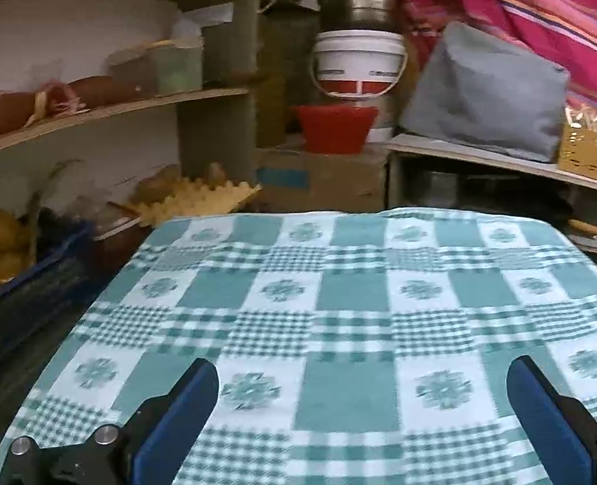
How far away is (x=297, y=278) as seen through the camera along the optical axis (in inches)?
16.82

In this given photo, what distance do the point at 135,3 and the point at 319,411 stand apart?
3.139 feet

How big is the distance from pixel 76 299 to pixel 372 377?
48.5 centimetres

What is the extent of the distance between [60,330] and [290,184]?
65.7cm

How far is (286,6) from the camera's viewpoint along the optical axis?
103.5 centimetres

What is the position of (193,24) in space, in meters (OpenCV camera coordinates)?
(-0.305, -0.579, 0.790)

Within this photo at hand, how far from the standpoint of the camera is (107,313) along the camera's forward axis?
37.2 cm

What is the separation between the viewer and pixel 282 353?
0.311m

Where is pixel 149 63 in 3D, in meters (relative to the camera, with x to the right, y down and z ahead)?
(-0.327, -0.370, 0.627)

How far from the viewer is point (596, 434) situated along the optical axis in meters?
0.050

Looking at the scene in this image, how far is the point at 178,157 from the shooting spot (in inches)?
40.05

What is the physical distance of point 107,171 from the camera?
2.537 feet

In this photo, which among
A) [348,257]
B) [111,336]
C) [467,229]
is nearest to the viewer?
[111,336]

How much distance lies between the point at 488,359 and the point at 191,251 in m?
0.409

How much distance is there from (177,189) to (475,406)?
88.6cm

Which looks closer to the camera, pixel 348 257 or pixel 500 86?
pixel 348 257

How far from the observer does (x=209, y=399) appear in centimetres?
10.3

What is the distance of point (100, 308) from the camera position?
0.379 metres

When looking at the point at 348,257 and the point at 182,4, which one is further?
the point at 182,4

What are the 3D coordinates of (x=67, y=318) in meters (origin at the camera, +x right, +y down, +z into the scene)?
(-0.380, 0.112, 0.472)

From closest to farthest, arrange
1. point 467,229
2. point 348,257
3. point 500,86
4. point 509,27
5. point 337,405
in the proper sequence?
point 337,405 → point 348,257 → point 467,229 → point 500,86 → point 509,27

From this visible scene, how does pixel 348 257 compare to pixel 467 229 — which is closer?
pixel 348 257

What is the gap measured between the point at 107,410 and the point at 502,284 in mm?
453
